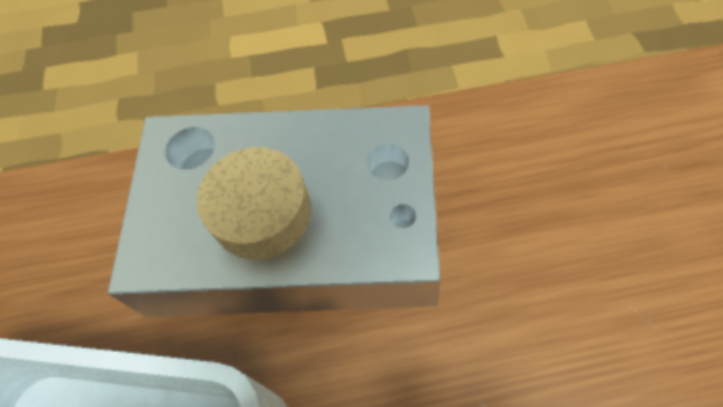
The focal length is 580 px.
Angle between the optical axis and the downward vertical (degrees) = 26 deg
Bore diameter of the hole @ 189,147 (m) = 0.019 meters
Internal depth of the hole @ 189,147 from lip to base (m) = 0.016 meters
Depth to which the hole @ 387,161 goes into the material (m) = 0.014 meters
